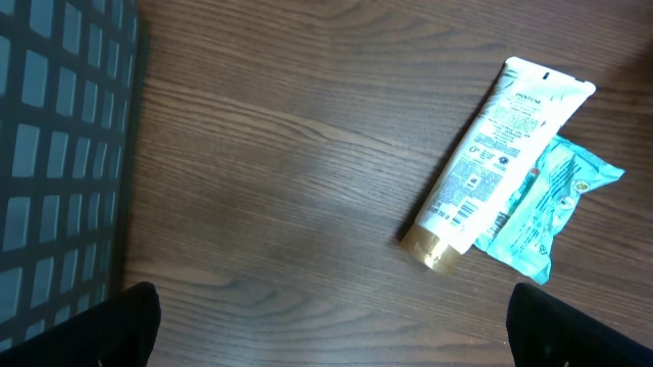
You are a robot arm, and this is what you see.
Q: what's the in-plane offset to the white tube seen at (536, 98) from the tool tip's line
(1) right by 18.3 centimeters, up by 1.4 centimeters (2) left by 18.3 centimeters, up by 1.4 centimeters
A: 1
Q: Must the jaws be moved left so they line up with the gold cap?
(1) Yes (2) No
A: 2
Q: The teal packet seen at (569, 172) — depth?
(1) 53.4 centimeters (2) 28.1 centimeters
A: 2
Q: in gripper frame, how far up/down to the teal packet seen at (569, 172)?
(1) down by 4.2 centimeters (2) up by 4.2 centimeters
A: 1
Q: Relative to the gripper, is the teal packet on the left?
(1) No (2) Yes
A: 1
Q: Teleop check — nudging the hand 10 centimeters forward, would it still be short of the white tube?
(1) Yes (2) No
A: 1
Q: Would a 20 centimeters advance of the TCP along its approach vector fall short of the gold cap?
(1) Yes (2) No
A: 2
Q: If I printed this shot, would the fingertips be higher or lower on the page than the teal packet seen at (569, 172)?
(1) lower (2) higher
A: 1
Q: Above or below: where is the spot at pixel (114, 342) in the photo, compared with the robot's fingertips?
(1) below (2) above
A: 1
